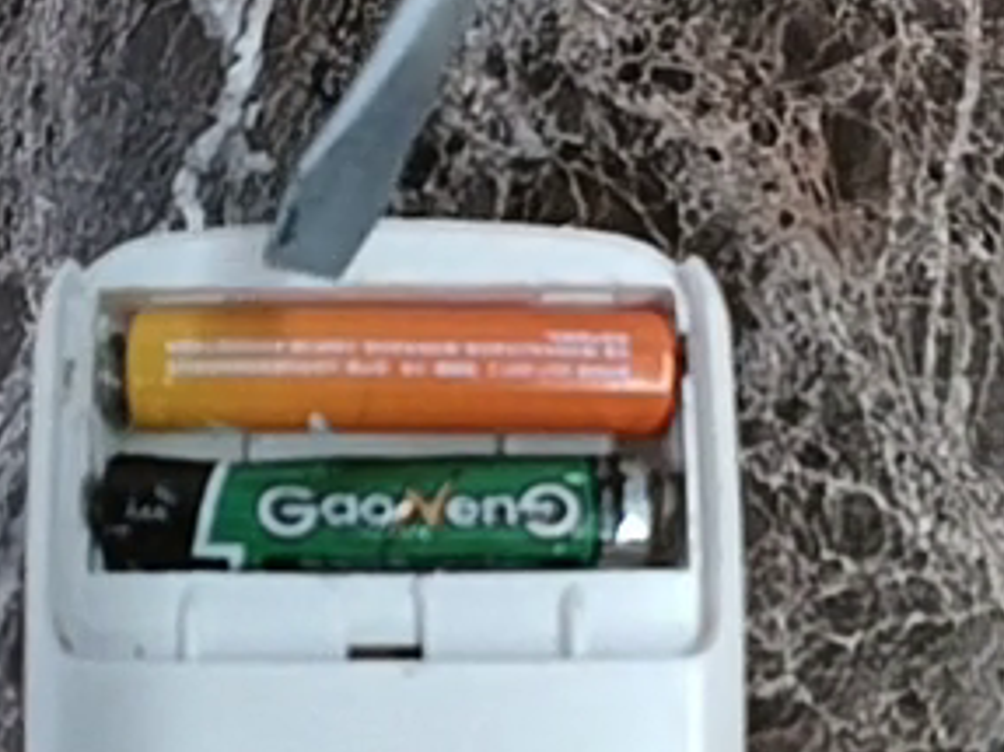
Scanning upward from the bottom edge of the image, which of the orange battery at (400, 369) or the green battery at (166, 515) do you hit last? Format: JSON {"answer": "the orange battery"}
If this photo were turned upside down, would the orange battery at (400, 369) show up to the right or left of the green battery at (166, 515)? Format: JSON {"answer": "left"}
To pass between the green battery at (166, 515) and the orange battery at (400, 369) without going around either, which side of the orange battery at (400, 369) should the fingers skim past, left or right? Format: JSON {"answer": "left"}
